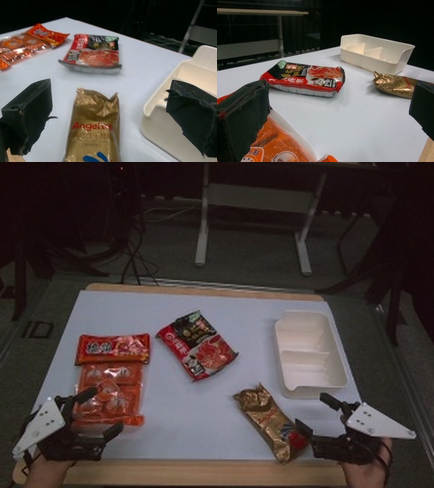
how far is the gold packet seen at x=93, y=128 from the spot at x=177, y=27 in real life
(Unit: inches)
~89.1 inches
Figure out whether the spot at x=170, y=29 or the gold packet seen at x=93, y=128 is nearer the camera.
The gold packet seen at x=93, y=128
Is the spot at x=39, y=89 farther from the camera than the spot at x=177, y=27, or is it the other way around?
The spot at x=177, y=27
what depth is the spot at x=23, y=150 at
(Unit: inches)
~2.5 inches
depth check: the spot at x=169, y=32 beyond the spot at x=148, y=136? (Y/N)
Y
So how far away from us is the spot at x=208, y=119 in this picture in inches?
~2.7 inches
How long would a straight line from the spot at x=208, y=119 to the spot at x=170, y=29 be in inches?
~93.4 inches
